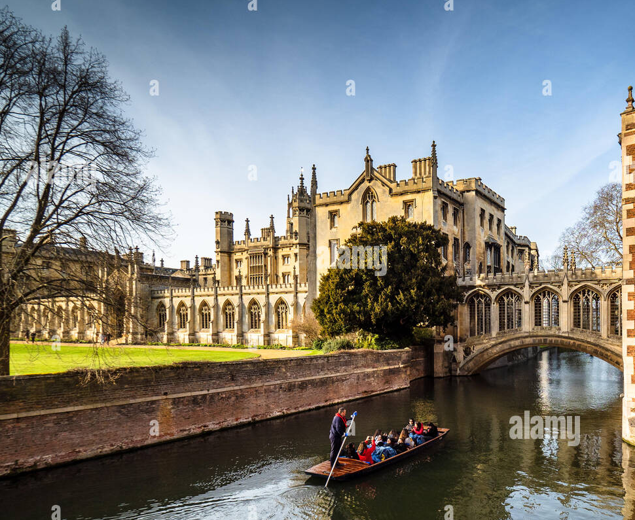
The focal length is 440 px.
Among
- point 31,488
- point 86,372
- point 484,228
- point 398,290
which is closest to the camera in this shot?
point 31,488

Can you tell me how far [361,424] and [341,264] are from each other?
543 inches

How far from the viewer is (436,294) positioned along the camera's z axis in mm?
28395

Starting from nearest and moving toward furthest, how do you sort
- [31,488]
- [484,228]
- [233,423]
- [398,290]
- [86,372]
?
[31,488]
[86,372]
[233,423]
[398,290]
[484,228]

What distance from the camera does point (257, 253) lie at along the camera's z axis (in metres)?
58.8

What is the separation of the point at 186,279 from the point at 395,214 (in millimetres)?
35300

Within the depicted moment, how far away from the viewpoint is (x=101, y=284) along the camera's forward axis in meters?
13.3

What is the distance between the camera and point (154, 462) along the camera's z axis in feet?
44.3

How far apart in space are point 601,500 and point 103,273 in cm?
1516

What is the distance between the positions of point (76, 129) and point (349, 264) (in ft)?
60.3

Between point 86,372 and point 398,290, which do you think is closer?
point 86,372

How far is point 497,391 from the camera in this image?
85.9ft

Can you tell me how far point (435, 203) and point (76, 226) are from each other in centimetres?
2815

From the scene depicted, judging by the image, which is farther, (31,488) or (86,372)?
(86,372)

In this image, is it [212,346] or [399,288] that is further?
[212,346]

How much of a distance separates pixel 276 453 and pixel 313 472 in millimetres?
3013

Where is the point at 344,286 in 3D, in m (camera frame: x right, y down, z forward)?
(1.80, 1.71, 28.25)

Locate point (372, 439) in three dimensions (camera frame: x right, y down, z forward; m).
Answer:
(1.69, 5.45, 13.01)

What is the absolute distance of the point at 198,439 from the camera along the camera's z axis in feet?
52.7

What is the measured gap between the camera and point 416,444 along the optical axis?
44.7ft

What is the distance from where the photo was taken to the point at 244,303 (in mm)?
47156

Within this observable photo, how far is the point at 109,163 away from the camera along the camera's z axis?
48.0ft

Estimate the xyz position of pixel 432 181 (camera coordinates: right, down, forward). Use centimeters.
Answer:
(945, -636, 3610)
